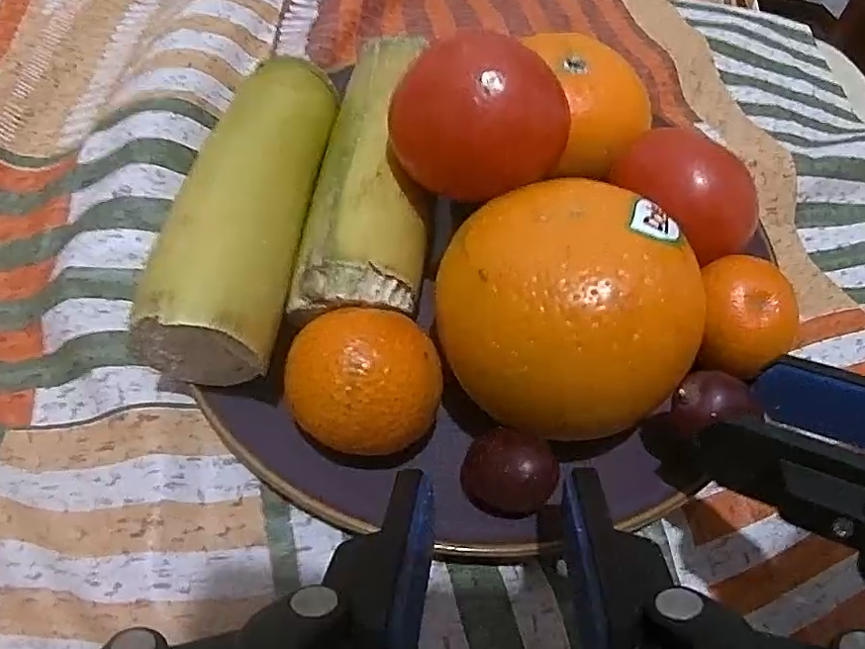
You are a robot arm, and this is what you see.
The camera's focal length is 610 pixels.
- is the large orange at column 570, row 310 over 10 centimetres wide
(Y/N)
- N
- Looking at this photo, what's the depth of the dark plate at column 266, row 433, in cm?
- 13.8 centimetres
